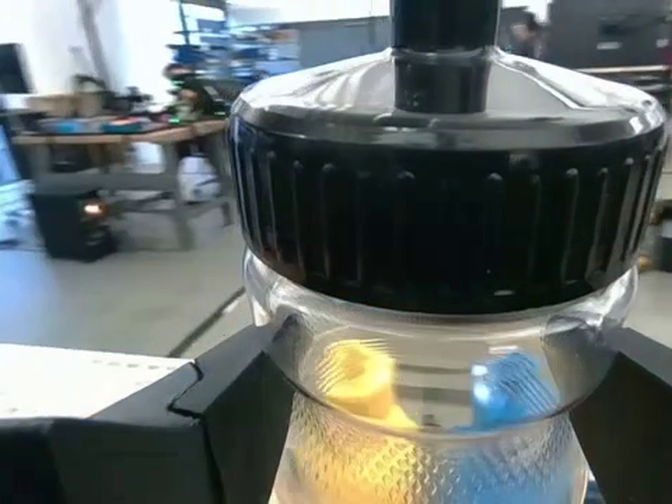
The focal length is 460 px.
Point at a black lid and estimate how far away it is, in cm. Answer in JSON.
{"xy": [447, 163], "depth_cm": 5.2}
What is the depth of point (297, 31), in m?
4.598
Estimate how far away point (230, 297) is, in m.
2.550
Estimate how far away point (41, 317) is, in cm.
244.1
